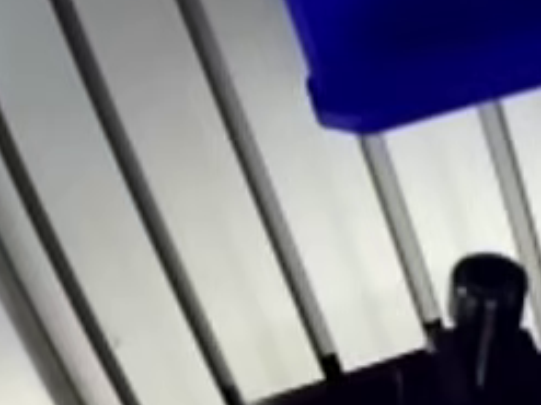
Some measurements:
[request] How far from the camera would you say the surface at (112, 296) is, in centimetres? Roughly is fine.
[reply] About 38 centimetres.
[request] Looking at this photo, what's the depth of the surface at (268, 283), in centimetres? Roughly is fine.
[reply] Estimated at 37 centimetres.
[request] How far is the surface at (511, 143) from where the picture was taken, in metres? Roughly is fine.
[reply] I'd say 0.34 metres.
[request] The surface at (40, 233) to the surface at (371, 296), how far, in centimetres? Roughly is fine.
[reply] About 15 centimetres, straight-line.
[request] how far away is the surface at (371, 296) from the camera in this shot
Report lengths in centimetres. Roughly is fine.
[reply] It's roughly 36 centimetres from the lens.
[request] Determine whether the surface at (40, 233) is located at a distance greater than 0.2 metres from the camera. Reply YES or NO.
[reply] YES
